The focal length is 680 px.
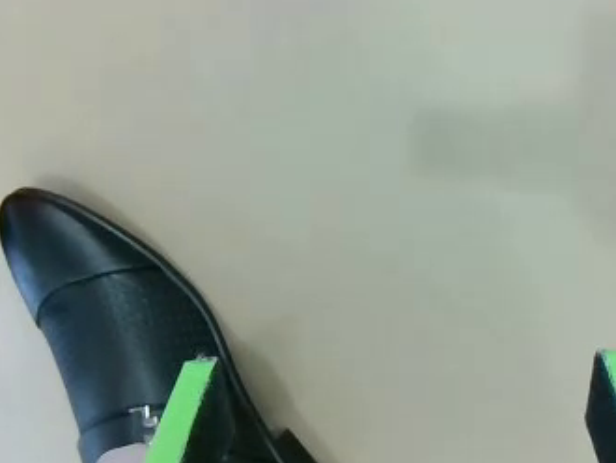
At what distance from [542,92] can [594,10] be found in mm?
43

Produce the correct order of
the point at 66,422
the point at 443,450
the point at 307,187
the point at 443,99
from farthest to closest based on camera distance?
the point at 66,422
the point at 443,450
the point at 307,187
the point at 443,99

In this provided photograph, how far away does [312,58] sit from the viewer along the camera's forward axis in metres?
0.307

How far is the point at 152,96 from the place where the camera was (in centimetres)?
34.4

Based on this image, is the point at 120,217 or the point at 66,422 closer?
the point at 120,217

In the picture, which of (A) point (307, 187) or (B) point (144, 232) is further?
(B) point (144, 232)

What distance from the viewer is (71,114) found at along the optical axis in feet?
1.204

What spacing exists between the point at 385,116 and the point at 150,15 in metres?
0.133

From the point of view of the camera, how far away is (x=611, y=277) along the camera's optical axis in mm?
290

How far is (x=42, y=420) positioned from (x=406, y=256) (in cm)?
31.2

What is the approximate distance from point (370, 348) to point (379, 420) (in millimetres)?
46

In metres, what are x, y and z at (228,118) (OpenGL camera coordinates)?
(-0.040, 0.055, -0.332)

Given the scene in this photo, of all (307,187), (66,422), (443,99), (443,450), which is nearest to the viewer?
(443,99)

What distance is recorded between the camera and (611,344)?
0.984ft

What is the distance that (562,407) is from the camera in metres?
0.320

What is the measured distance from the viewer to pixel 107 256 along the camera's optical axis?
13.76 inches

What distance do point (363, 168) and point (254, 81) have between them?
0.067m

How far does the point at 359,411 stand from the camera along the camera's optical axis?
36.2 centimetres

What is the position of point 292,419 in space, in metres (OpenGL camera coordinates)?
(-0.011, -0.107, -0.379)

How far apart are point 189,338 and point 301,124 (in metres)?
0.125

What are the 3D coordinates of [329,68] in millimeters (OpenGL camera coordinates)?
(9, 75, -305)

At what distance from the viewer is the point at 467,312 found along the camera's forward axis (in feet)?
1.052

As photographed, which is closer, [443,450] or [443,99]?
[443,99]
